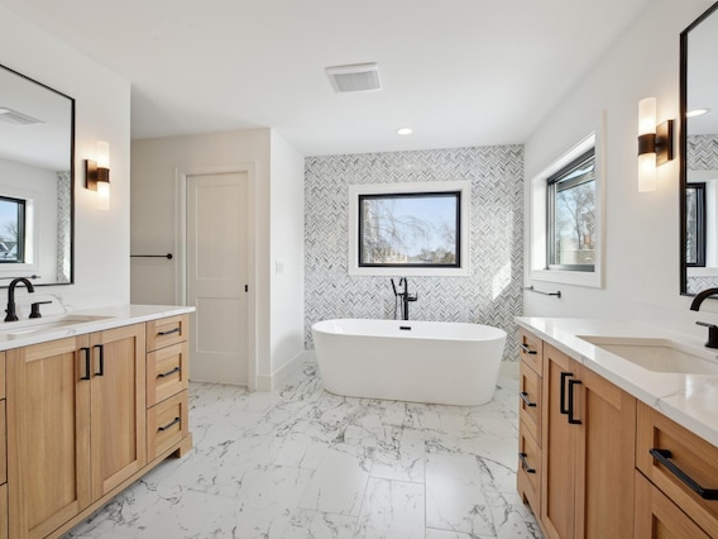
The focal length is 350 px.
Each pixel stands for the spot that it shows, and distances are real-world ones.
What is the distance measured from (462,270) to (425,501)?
8.15ft

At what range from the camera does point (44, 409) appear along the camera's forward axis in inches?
52.4

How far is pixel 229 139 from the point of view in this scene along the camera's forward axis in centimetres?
331

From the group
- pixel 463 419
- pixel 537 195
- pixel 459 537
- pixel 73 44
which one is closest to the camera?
pixel 459 537

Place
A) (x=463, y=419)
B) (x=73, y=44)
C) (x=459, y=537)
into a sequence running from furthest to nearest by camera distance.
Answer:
(x=463, y=419)
(x=73, y=44)
(x=459, y=537)

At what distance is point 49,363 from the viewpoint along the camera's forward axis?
1.36 meters

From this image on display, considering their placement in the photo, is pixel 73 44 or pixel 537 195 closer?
pixel 73 44

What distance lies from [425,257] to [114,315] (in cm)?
304

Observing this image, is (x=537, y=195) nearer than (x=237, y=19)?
No

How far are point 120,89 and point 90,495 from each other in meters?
2.37

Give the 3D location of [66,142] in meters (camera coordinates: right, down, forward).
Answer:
(-1.67, -0.73, 1.97)

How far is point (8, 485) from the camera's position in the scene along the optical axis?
120cm

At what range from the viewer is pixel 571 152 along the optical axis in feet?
8.27

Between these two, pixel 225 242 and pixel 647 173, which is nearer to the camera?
pixel 647 173

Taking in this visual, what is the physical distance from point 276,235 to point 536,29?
251 centimetres

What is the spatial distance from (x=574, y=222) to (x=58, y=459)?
11.4 ft

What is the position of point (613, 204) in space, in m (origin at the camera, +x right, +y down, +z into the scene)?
(1.45, -0.37, 1.97)

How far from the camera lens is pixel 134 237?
139 inches

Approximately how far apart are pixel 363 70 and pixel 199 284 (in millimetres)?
2483

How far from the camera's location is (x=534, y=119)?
301 cm

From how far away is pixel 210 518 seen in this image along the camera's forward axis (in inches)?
63.8

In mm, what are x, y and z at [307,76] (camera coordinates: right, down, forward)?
(-346, -1299, 2325)

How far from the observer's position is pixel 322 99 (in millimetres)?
2647
